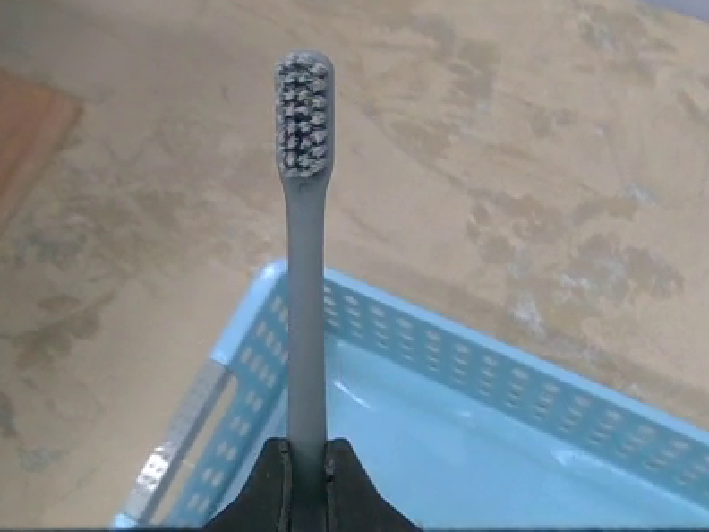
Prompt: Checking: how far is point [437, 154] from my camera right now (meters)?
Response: 0.500 meters

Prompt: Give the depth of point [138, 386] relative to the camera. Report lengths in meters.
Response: 0.460 meters

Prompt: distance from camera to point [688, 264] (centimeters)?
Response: 45.4 centimeters

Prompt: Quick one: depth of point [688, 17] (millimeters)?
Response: 522 millimeters

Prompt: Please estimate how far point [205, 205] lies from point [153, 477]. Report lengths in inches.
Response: 8.0 inches

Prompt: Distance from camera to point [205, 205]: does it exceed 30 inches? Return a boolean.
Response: false

